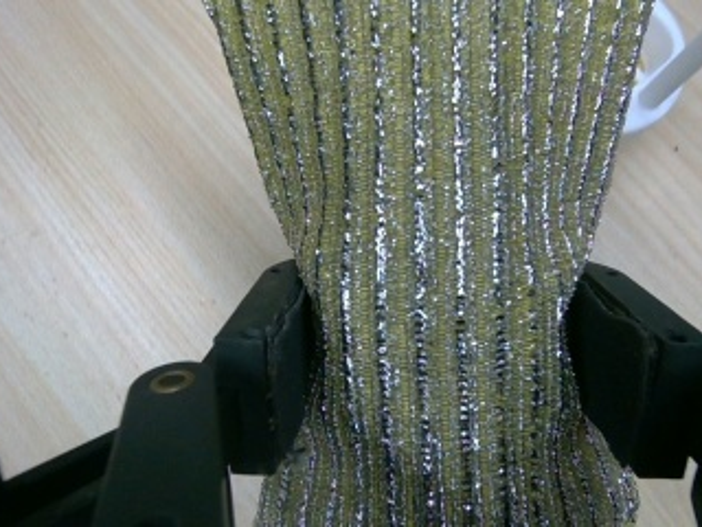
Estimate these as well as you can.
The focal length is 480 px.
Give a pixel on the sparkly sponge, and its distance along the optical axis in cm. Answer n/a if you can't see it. <426, 165>, 7 centimeters
